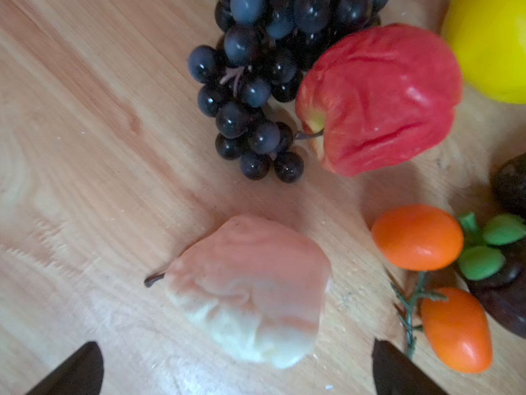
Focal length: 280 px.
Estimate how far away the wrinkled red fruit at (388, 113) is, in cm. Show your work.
True size ~ 6.4 cm
Edge pixels: (352, 34), (409, 158)
Size in pixels = sqrt((409 - 352)**2 + (158 - 34)**2) = 136 px
Depth = focal length * true size / size in pixels = 280 * 6.4 / 136 = 13.2 cm
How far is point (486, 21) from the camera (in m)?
0.148
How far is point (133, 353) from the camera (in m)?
0.173
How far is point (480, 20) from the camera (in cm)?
15.0
